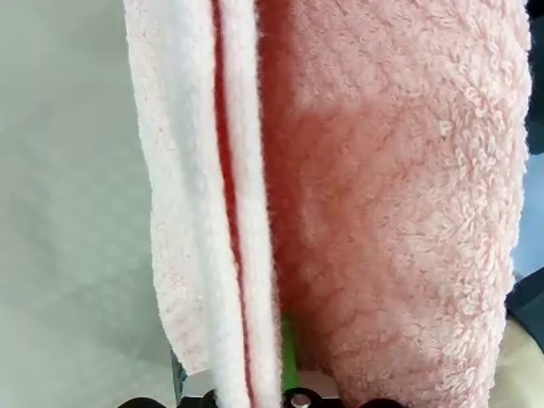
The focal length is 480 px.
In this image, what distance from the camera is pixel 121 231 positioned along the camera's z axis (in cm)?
46.5

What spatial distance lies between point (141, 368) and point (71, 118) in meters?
0.286

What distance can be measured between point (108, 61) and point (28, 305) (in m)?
0.261

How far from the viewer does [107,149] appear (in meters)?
0.441

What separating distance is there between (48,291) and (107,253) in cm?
7.6

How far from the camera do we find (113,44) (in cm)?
41.9

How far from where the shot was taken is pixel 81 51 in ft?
1.342

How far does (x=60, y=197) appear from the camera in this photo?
1.428ft

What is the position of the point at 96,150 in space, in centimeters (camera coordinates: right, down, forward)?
(-16.8, -5.1, 43.7)

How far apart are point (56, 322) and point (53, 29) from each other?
298mm

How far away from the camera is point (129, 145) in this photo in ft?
1.469

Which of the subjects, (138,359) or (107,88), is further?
(138,359)

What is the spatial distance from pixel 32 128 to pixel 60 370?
0.872 ft

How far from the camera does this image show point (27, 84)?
398 mm

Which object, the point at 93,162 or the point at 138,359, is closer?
the point at 93,162

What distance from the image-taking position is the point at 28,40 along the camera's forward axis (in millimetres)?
388

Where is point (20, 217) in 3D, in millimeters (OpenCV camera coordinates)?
(-245, 13, 425)

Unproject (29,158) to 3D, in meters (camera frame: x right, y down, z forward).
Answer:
(-0.230, -0.044, 0.416)

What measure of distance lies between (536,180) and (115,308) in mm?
1935

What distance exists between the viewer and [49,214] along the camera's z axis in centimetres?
43.5
